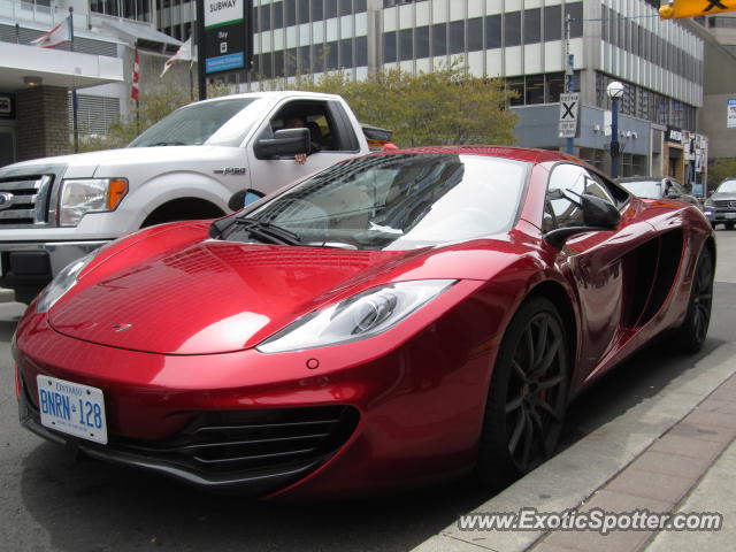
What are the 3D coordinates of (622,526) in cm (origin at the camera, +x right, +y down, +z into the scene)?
(73, 72, 219)

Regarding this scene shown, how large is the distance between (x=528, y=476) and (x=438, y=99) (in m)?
26.4

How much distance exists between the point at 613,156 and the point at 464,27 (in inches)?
880

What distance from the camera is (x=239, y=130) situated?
6.26 metres

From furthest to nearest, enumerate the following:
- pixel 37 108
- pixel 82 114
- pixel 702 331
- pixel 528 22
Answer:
1. pixel 528 22
2. pixel 82 114
3. pixel 37 108
4. pixel 702 331

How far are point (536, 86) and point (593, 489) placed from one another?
4054 centimetres

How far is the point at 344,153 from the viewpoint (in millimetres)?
6875

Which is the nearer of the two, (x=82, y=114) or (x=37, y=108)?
(x=37, y=108)

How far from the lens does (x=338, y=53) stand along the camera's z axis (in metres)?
44.8

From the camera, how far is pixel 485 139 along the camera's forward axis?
29938 mm

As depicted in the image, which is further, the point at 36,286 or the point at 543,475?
the point at 36,286

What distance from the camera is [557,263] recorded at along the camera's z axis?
9.96 ft

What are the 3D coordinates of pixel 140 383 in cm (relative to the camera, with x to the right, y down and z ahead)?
(-67, 32, 224)

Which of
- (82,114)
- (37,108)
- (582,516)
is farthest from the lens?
(82,114)

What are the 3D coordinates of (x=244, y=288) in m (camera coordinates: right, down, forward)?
(-0.43, 0.04, 2.66)

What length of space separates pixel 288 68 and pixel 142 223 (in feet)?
141

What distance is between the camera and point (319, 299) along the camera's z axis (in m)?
2.51

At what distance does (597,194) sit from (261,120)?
3198mm

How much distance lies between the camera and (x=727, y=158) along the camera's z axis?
68.1 metres

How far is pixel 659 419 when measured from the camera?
3350 millimetres

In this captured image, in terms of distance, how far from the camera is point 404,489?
2375mm

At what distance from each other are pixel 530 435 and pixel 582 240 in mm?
1016

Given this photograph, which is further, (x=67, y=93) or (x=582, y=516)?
(x=67, y=93)
